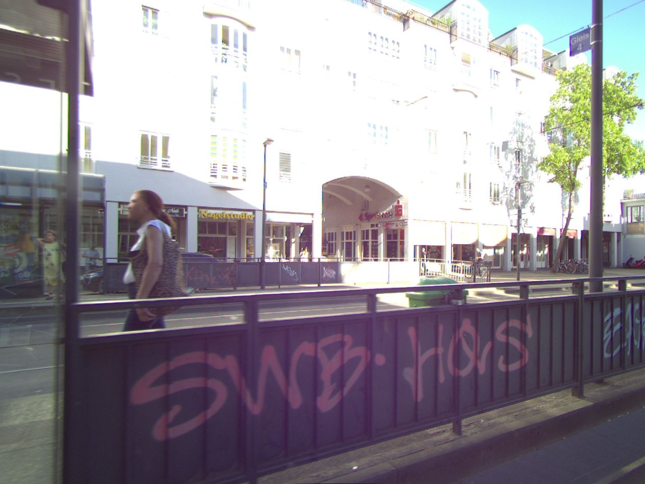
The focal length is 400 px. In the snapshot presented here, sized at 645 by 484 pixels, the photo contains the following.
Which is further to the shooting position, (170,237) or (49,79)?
(170,237)

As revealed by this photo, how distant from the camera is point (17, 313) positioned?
809cm

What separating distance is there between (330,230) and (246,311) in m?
27.2

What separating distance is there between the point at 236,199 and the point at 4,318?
41.7 ft

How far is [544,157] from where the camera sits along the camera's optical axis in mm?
25943

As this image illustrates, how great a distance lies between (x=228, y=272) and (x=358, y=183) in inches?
690

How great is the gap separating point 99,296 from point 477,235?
2555 centimetres

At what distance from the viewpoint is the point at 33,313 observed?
26.9ft

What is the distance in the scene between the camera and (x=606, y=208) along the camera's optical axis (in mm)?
37316

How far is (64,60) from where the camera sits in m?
1.65

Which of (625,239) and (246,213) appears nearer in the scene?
(246,213)

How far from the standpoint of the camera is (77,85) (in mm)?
1763

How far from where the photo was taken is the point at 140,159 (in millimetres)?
18014

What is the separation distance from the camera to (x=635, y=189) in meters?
41.2

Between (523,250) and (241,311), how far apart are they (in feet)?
111

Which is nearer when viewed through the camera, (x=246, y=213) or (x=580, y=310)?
(x=580, y=310)

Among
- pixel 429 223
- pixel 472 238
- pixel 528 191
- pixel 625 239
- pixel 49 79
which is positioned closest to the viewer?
pixel 49 79

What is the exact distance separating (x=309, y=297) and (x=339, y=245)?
22.2m

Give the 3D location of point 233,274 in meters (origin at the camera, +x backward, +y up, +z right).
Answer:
(-12.21, -0.94, -2.71)

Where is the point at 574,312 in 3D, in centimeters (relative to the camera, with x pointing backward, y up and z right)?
(-327, -57, 213)

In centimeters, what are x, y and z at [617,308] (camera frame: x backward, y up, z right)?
(-363, -60, 278)

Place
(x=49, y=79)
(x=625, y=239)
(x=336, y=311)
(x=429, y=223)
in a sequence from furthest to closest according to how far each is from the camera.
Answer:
(x=625, y=239), (x=429, y=223), (x=336, y=311), (x=49, y=79)

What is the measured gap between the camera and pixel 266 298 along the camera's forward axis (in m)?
10.5
